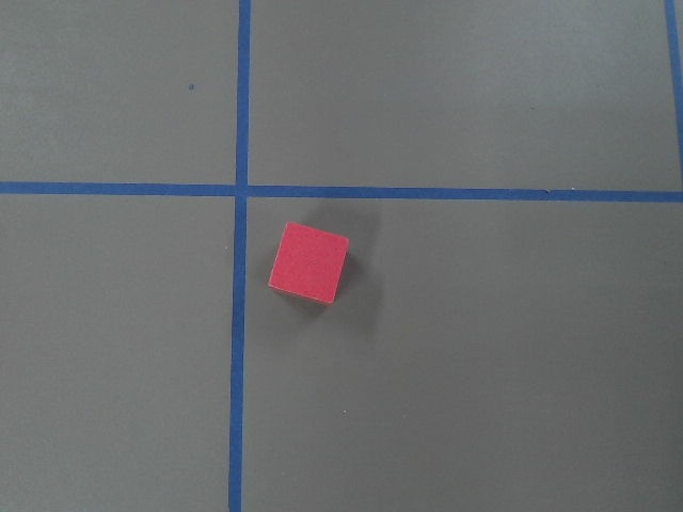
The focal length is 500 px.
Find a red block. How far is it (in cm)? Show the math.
Position in the image: (310, 260)
Opposite edges: (299, 295), (317, 229)
Size in the image = √((317 - 299)² + (295 - 229)²) = 68 px
Actual size ≈ 5.1 cm
Depth = focal length × actual size / size in the image = 500 × 5.1 / 68 = 37.5 cm
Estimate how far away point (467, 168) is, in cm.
43.9
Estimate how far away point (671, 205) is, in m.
0.449
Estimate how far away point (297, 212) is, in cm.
42.3
